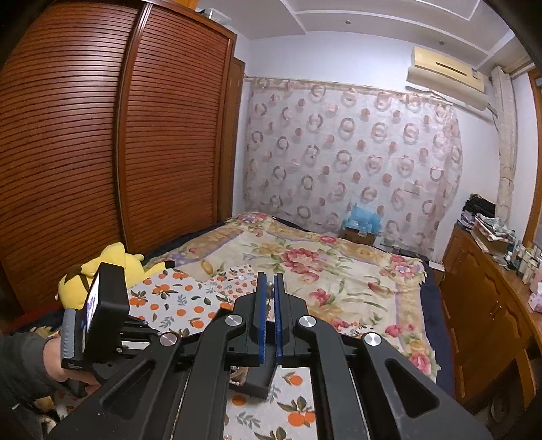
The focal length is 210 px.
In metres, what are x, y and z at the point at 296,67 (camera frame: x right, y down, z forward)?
(0.278, -1.712, 1.720)

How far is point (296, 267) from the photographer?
1.095 meters

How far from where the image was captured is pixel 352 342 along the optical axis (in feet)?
0.224

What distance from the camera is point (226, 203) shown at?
227.7 centimetres

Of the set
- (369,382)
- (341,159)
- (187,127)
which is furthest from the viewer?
(341,159)

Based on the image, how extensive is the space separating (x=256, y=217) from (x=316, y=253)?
0.541 metres

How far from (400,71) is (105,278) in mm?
2389

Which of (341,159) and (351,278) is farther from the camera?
(341,159)

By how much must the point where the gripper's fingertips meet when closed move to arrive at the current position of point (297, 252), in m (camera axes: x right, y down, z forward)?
(0.165, 0.110, 1.126)

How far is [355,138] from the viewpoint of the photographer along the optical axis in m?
1.735

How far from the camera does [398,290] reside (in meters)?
0.935

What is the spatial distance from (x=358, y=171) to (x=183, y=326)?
1938mm

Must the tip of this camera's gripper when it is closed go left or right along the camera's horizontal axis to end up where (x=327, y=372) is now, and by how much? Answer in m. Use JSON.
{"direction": "right", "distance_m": 0.017}

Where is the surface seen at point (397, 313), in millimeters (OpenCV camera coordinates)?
(582, 391, 769)

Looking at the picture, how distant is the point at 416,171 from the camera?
1.532m

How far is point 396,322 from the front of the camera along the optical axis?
0.716 metres

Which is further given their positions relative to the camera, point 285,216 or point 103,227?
point 285,216

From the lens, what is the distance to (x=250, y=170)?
232.3 centimetres

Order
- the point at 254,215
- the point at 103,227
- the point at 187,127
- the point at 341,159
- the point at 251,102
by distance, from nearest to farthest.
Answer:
the point at 103,227
the point at 187,127
the point at 254,215
the point at 341,159
the point at 251,102

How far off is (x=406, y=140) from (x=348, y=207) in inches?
35.50

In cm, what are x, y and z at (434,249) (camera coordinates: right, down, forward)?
(166.8, 21.8, 162.7)

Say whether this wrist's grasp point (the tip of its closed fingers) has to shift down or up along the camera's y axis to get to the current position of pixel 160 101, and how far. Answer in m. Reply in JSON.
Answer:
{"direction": "up", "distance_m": 0.664}

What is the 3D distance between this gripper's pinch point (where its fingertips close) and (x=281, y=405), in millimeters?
255

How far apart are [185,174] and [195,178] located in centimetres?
9.6

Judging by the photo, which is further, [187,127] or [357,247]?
[357,247]

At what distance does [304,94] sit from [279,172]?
89.1cm

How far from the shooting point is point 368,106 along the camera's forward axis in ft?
5.126
